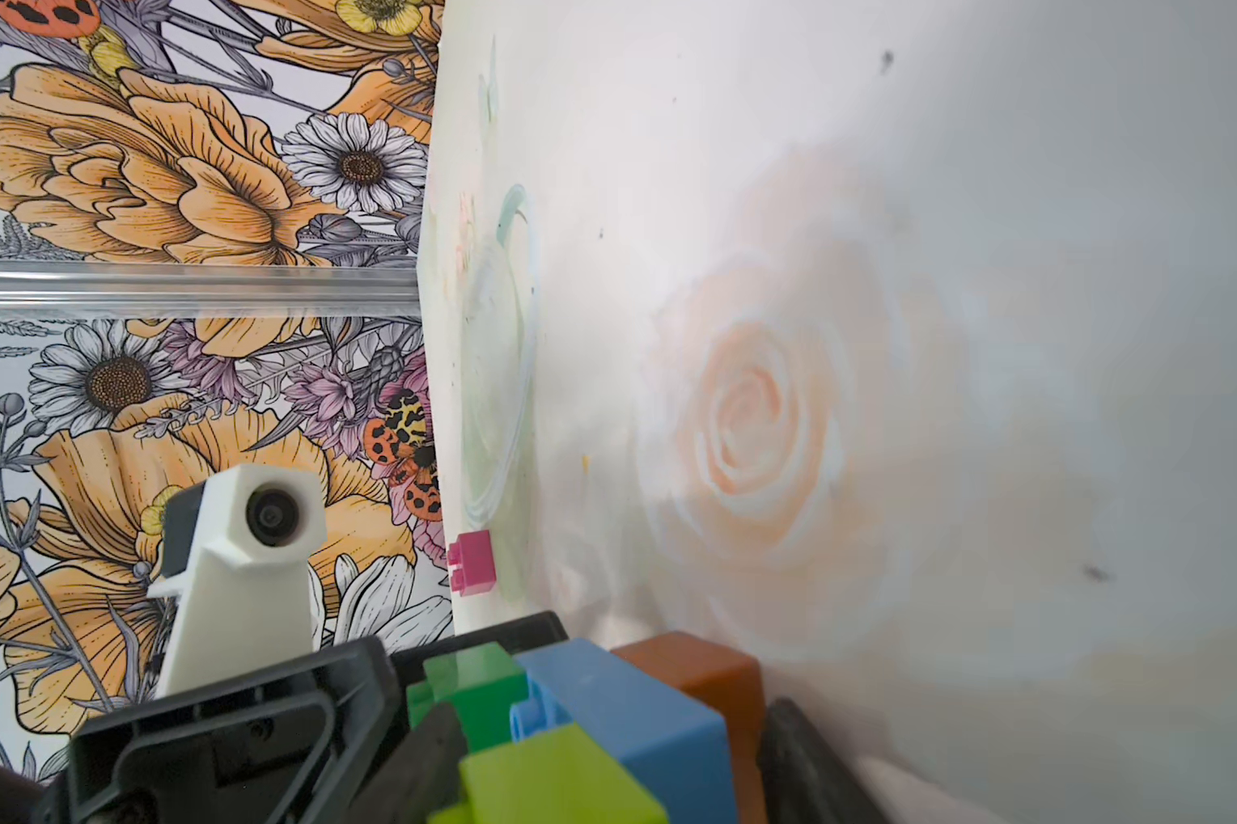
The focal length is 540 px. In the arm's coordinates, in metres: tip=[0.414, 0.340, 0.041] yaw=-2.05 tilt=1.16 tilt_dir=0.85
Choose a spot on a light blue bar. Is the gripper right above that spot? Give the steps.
Light blue bar: pixel (621, 711)
Going straight down, the gripper lands at: (620, 718)
Gap right in the picture ≈ 0.002 m
Gap up in the picture ≈ 0.005 m
Picture right, in the arm's axes = (cos(yaw), sin(yaw)) = (cos(-2.05), sin(-2.05)) = (-0.461, -0.887)
Picture up, in the arm's axes = (-sin(yaw), cos(yaw)) = (0.887, -0.461)
Move = gap right × picture right + gap up × picture up = 0.002 × (-0.461, -0.887) + 0.005 × (0.887, -0.461) = (0.004, -0.004) m
Goal = tip + move = (0.414, 0.340) + (0.004, -0.004) = (0.418, 0.336) m
Length of the move = √(0.004² + (-0.004)²) = 0.006 m
Lined up (within 0.02 m)? 0.006 < 0.02, so yes
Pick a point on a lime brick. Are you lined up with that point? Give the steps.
Lime brick: pixel (555, 801)
Going straight down, the gripper lands at: (620, 718)
Gap right in the picture ≈ 0.019 m (measured parallel to the ground, though from here the point appears left of the landing spot)
Gap up in the picture ≈ 0.010 m (measured parallel to the ground, though from here the point appears below the landing spot)
Picture right, in the arm's axes = (cos(yaw), sin(yaw)) = (cos(-2.05), sin(-2.05)) = (-0.461, -0.887)
Picture up, in the arm's axes = (-sin(yaw), cos(yaw)) = (0.887, -0.461)
Move = gap right × picture right + gap up × picture up = 0.019 × (-0.461, -0.887) + 0.010 × (0.887, -0.461) = (0.000, -0.021) m
Goal = tip + move = (0.414, 0.340) + (0.000, -0.021) = (0.414, 0.319) m
Length of the move = √(0.000² + (-0.021)²) = 0.021 m
Lined up (within 0.02 m)? 0.021 ≥ 0.02, so no
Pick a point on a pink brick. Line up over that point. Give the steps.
Pink brick: pixel (472, 564)
Going straight down, the gripper lands at: (620, 718)
Gap right in the picture ≈ -0.242 m
Gap up in the picture ≈ -0.094 m (measured parallel to the ground, though from here the point appears above the landing spot)
Picture right, in the arm's axes = (cos(yaw), sin(yaw)) = (cos(-2.05), sin(-2.05)) = (-0.461, -0.887)
Picture up, in the arm's axes = (-sin(yaw), cos(yaw)) = (0.887, -0.461)
Move = gap right × picture right + gap up × picture up = -0.242 × (-0.461, -0.887) + (-0.094) × (0.887, -0.461) = (0.028, 0.258) m
Goal = tip + move = (0.414, 0.340) + (0.028, 0.258) = (0.442, 0.598) m
Length of the move = √(0.028² + 0.258²) = 0.260 m
Lined up before the move (within 0.02 m)? 0.260 ≥ 0.02, so no
